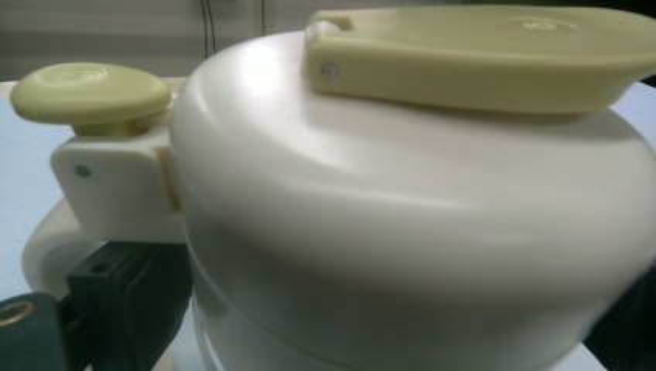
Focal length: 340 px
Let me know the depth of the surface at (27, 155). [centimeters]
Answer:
21.8
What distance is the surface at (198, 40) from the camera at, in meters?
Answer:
1.262
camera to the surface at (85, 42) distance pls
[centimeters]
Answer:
112.8
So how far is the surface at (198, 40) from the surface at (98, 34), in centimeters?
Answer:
32.3
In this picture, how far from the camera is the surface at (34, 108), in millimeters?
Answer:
40
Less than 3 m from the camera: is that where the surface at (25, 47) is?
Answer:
yes
